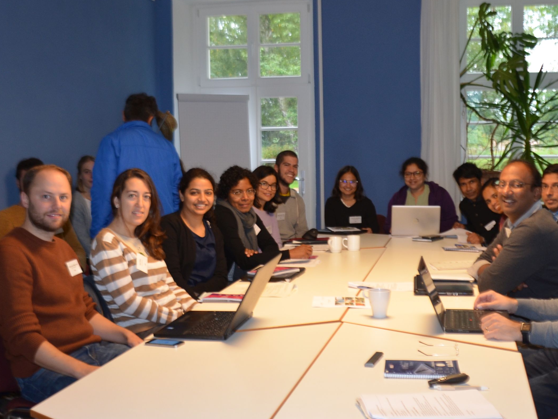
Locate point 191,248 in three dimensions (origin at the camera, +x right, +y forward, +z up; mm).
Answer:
(-478, 3435, -217)

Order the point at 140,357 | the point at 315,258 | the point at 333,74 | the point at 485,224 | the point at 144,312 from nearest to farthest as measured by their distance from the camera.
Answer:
the point at 140,357
the point at 144,312
the point at 315,258
the point at 485,224
the point at 333,74

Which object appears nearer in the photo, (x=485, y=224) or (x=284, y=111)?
(x=485, y=224)

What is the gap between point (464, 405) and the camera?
1573 mm

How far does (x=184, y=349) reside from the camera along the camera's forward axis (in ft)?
7.03

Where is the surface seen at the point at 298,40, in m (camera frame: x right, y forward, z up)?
(0.23, 6.82, 1.86)

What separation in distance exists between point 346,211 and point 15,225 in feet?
9.24

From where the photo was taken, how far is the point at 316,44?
662 cm

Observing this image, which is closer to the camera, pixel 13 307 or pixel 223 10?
pixel 13 307

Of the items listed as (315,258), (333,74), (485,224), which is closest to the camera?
(315,258)

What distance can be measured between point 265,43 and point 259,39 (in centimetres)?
9

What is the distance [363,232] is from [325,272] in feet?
6.57

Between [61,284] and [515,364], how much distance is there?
1723 mm

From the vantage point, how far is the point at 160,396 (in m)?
1.71

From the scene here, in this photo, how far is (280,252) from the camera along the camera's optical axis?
2.84 metres

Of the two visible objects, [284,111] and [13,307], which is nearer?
[13,307]

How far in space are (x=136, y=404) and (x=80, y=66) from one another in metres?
4.40

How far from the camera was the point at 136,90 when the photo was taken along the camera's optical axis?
651 centimetres

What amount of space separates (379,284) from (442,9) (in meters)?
4.13

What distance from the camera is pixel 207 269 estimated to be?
361 cm

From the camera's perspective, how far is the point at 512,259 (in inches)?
107

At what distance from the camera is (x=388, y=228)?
6085mm

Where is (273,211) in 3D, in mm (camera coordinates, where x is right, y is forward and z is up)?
(-42, 5228, -21)
